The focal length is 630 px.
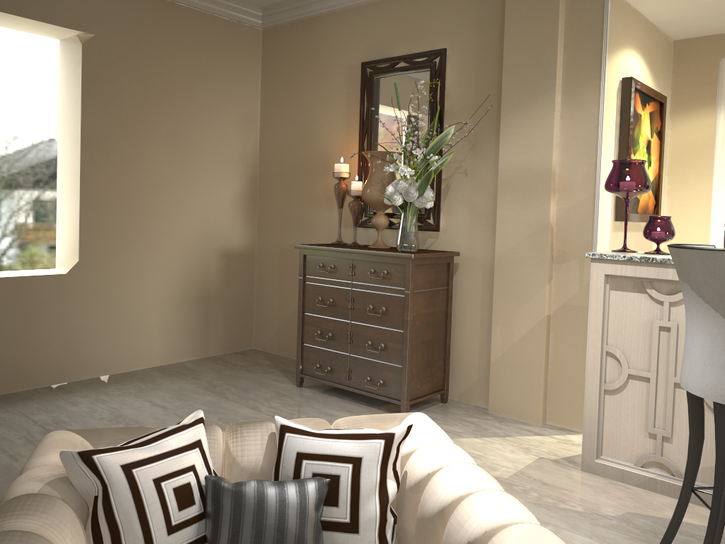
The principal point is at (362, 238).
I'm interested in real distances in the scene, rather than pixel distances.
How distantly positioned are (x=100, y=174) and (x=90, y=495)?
2871mm

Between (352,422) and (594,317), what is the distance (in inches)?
57.3

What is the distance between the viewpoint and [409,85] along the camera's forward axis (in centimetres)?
358

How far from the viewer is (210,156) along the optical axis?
4.14 meters

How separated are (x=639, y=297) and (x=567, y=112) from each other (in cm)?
102

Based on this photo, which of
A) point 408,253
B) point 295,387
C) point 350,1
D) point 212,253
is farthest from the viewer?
point 212,253

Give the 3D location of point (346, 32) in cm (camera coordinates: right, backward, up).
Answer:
(-10, -389, 128)

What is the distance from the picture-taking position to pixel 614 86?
297cm

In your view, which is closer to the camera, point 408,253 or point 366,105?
point 408,253

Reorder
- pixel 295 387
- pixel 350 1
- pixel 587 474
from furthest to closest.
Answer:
pixel 350 1 → pixel 295 387 → pixel 587 474

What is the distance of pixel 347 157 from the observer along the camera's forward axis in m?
3.89

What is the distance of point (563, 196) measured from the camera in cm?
300

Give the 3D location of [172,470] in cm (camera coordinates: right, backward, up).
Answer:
(-32, -106, -39)

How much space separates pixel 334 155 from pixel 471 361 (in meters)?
1.54

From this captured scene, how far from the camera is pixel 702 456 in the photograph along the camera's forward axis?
7.37 feet

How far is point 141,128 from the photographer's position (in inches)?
148

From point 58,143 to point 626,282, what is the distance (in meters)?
3.14

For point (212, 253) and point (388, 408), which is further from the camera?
point (212, 253)

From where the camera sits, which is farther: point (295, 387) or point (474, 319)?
point (295, 387)

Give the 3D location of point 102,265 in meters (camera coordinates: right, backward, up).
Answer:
(-1.50, -3.61, -0.16)

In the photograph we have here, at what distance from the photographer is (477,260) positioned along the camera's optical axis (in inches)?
130

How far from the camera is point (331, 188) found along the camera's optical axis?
3986 mm

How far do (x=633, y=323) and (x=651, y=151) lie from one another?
1300mm
